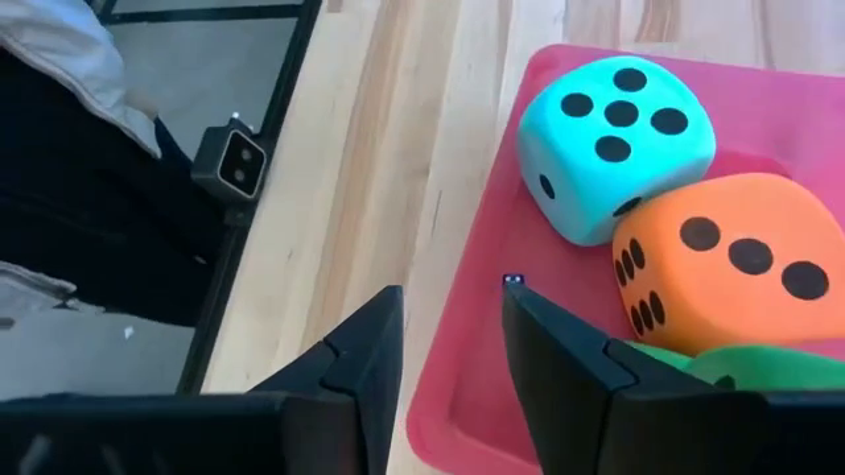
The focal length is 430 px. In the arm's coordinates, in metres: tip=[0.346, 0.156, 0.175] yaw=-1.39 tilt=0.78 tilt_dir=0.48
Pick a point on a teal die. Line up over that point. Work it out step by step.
Teal die: at (614, 126)
Where the gripper would land: (515, 368)
Gap right in the image ≈ 0.064 m
Gap up in the image ≈ 0.112 m
Image right, in the arm's axes = (cos(yaw), sin(yaw)) = (cos(-1.39), sin(-1.39)) = (0.180, -0.984)
Image up, in the arm's axes = (-sin(yaw), cos(yaw)) = (0.984, 0.180)
Move = gap right · image right + gap up · image up = 0.064 · (0.180, -0.984) + 0.112 · (0.984, 0.180) = (0.122, -0.043) m
New position = tip + move = (0.346, 0.156) + (0.122, -0.043) = (0.468, 0.113) m
Length of the move = √(0.122² + (-0.043)²) = 0.129 m
Lined up before moving (within 0.02 m)? 0.129 ≥ 0.02, so no
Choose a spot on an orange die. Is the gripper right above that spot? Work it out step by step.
Orange die: at (725, 257)
Where the gripper would land: (515, 368)
Gap right in the image ≈ 0.101 m
Gap up in the image ≈ 0.040 m
Image right, in the arm's axes = (cos(yaw), sin(yaw)) = (cos(-1.39), sin(-1.39)) = (0.180, -0.984)
Image up, in the arm's axes = (-sin(yaw), cos(yaw)) = (0.984, 0.180)
Move = gap right · image right + gap up · image up = 0.101 · (0.180, -0.984) + 0.040 · (0.984, 0.180) = (0.058, -0.092) m
New position = tip + move = (0.346, 0.156) + (0.058, -0.092) = (0.404, 0.064) m
Length of the move = √(0.058² + (-0.092)²) = 0.109 m
Lined up (within 0.02 m)? 0.109 ≥ 0.02, so no
